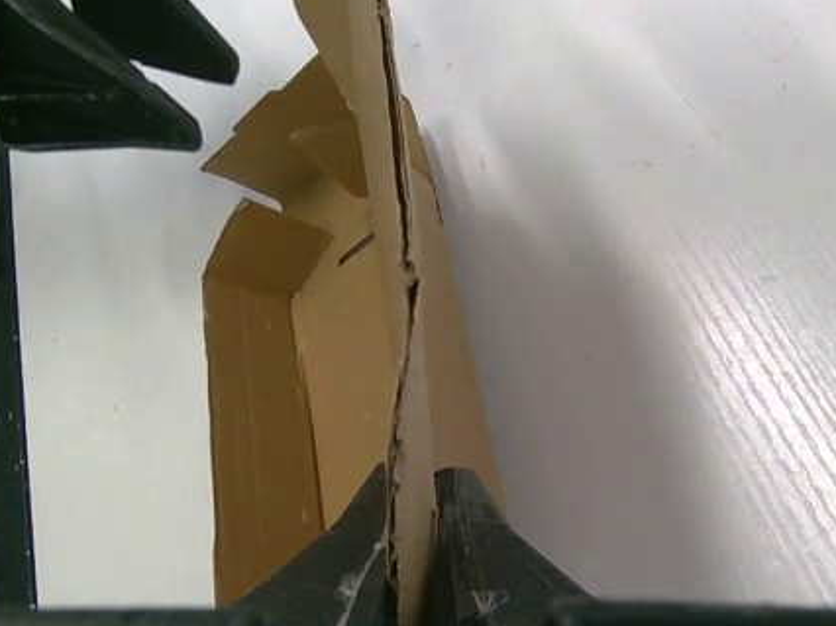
**Question:** Quick sanity check: is the box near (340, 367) closer than 0.3 m to the end effector tips? Answer yes or no.
**Answer:** Yes

